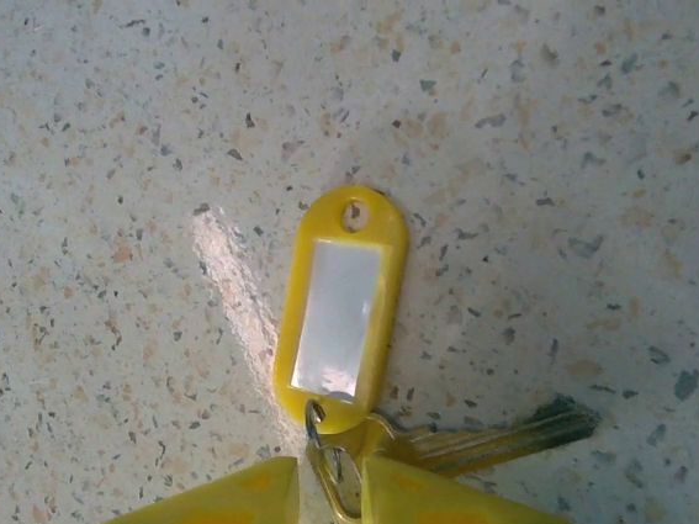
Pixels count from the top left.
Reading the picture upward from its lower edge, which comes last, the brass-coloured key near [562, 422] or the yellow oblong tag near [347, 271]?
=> the yellow oblong tag
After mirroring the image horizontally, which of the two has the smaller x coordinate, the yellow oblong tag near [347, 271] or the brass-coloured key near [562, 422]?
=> the brass-coloured key
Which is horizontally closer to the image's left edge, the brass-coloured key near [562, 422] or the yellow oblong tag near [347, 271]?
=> the yellow oblong tag
